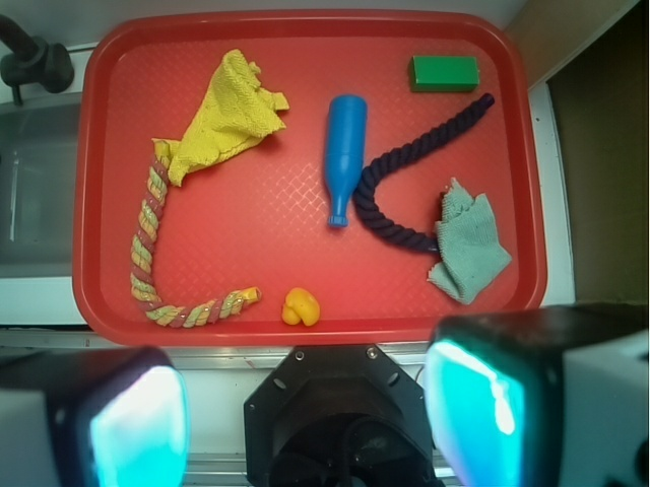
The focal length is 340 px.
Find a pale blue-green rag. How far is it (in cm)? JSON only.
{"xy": [470, 244], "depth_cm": 26.8}
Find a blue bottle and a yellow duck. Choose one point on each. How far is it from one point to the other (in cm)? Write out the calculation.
Blue bottle: at (343, 147), depth ≈ 26.0 cm
Yellow duck: at (300, 307), depth ≈ 25.9 cm
Gap in the image plane ≈ 12.9 cm
Depth gap = 26.0 − 25.9 = 0.1 cm
Total distance = √(gap in the image plane² + depth gap²) = √(12.9² + 0.1²) = 12.9 cm
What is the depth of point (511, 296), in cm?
27.4
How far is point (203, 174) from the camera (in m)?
0.28
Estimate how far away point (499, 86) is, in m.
0.29
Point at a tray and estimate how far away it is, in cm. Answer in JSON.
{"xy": [274, 234], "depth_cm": 27.8}
